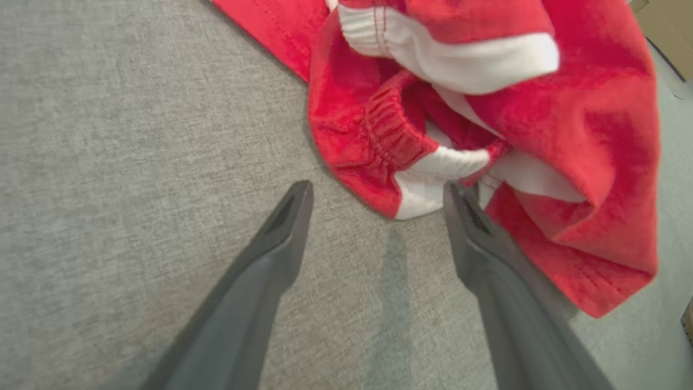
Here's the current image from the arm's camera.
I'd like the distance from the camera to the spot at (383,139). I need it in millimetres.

108 millimetres

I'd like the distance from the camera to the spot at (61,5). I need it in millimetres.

115 millimetres

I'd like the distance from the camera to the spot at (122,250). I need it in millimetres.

97 millimetres

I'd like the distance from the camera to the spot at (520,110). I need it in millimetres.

97 millimetres

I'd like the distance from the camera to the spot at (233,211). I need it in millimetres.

112 millimetres

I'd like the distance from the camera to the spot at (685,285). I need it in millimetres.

230 millimetres

